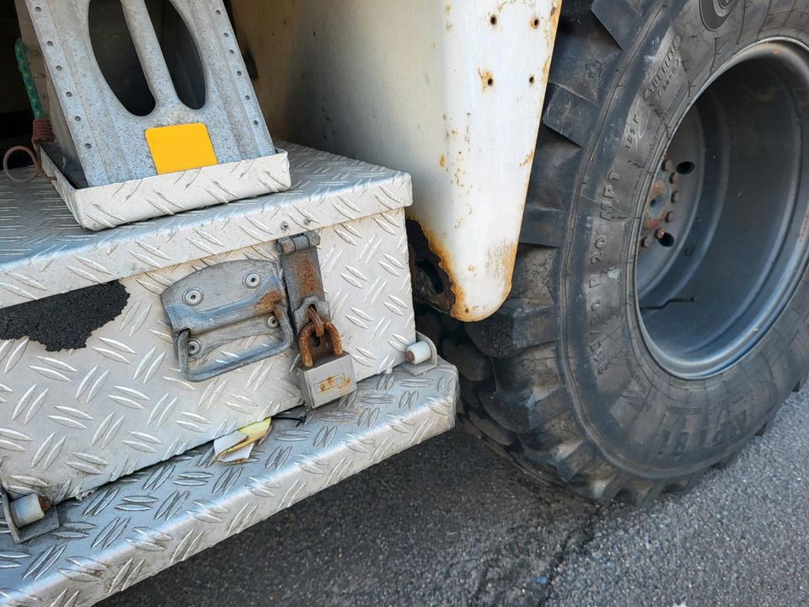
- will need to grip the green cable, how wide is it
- 0.011 metres
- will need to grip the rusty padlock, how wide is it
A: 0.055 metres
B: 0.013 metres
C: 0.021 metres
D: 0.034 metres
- A
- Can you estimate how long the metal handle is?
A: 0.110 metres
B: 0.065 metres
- A
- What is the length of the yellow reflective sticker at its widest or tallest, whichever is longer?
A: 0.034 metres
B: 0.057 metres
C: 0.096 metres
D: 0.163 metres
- B
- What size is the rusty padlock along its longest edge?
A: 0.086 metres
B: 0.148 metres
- A
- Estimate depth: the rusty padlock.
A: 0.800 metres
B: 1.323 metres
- A
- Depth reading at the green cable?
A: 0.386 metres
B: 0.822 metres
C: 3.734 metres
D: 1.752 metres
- B
